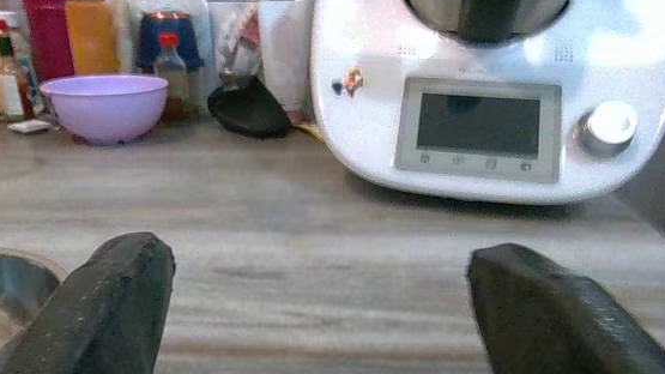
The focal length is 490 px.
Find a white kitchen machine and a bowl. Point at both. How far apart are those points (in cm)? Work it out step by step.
White kitchen machine: pixel (494, 77), depth ≈ 39.4 cm
Bowl: pixel (113, 108), depth ≈ 52.7 cm
Offset in the image plane ≈ 35.9 cm
Depth offset = 52.7 - 39.4 = 13.3 cm
Total distance = sqrt(offset in the image plane^2 + depth offset^2) = sqrt(35.9^2 + 13.3^2) = 38.3 cm
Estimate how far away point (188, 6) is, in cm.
65.2
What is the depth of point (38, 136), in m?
0.601
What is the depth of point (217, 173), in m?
0.476
